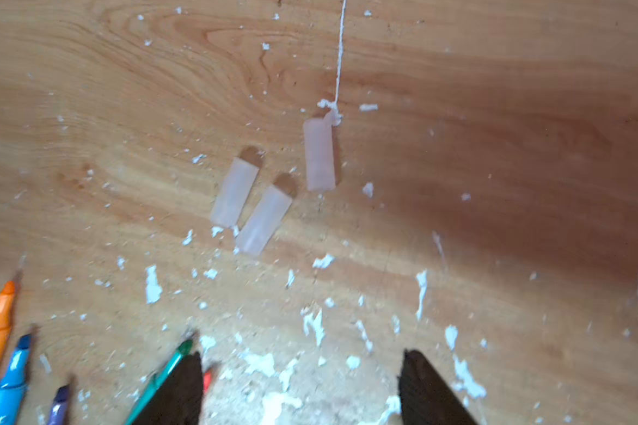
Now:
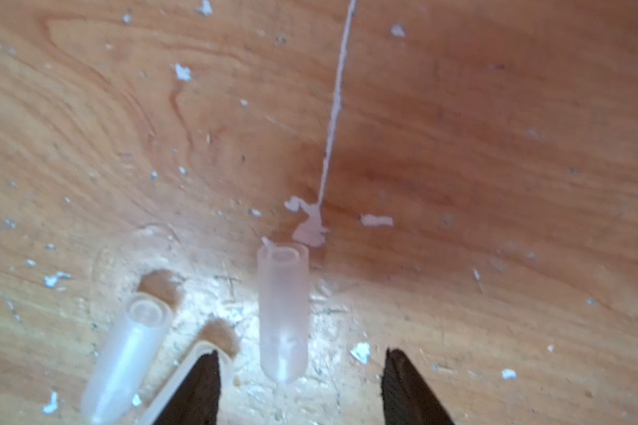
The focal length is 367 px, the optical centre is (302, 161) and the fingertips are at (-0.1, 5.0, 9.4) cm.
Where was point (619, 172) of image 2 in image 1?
[503, 64]
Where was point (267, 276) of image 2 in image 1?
[309, 137]
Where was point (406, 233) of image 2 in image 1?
[385, 112]
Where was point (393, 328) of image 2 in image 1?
[386, 172]
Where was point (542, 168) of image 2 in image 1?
[456, 67]
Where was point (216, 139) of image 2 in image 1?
[281, 75]
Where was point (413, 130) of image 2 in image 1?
[381, 57]
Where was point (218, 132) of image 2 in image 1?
[282, 71]
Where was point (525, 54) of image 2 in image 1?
[434, 13]
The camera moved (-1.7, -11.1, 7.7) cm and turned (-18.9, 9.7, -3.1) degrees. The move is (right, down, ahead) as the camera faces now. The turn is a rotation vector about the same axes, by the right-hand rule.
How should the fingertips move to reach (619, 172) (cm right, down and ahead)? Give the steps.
In image 1: (503, 64)
Lens distortion: small
With the camera's turn undone = (503, 64) rotated by (18.9, -9.7, 3.1) degrees = (459, -58)
Shift in y = -58 - 172 = -230 px
Pixels from centre = -58 - 161 = -219 px
Depth = (focal length * move down - pixels from centre * move ahead) / shift = (367 * (-11.1) - (-219) * 7.7) / (-230) = (-4073.7 - (-1686.3)) / (-230) = -2387.4 / (-230) = 10.4 cm
Right of the camera = (x - centre x) * depth / focal length = (619 - 302) * 10.4 / 367 = 9.0 cm
Down from the camera = (y - centre y) * depth / focal length = (172 - 161) * 10.4 / 367 = 0.3 cm
From the fingertips = (right, down, depth) - fingertips = (9.0, 0.3, 10.4) - (-0.1, 5.0, 9.4) = (9.1, -4.7, 1.0) cm
Would closing now pinch that exact spot? no
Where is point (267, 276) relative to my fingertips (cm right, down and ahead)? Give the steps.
In image 1: (309, 137)
Lens distortion: small
With the camera's turn undone = (309, 137) rotated by (18.9, -9.7, 3.1) degrees = (249, 5)
Shift in y = 5 - 276 = -271 px
Pixels from centre = 5 - 161 = -156 px
Depth = (focal length * move down - pixels from centre * move ahead) / shift = (367 * (-11.1) - (-156) * 7.7) / (-271) = (-4073.7 - (-1201.2)) / (-271) = -2872.5 / (-271) = 10.6 cm
Right of the camera: about -1.0 cm
Down from the camera: about 3.1 cm
From the fingertips = (right, down, depth) - fingertips = (-1.0, 3.1, 10.6) - (-0.1, 5.0, 9.4) = (-0.9, -1.9, 1.2) cm
Would closing now pinch that exact spot? no
